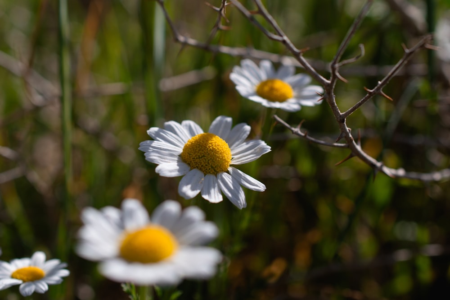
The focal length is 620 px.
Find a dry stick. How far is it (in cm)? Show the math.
Pixel: (390, 75)
Endpoints: (341, 119), (430, 34)
Apparent size = sqrt((430 - 341)**2 + (119 - 34)**2) = 123 px
Actual size ~ 2.8 cm
Distance from the camera = focal length * actual size / apparent size = 620 * 2.8 / 123 = 14.1 cm
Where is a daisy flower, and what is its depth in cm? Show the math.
Pixel: (148, 243)
Endpoints: (78, 236), (220, 252)
Apparent size = sqrt((220 - 78)**2 + (252 - 236)**2) = 143 px
Actual size ~ 2.8 cm
Distance from the camera = focal length * actual size / apparent size = 620 * 2.8 / 143 = 12.1 cm
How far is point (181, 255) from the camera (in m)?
0.120
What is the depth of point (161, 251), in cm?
11.9
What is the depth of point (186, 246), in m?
0.123
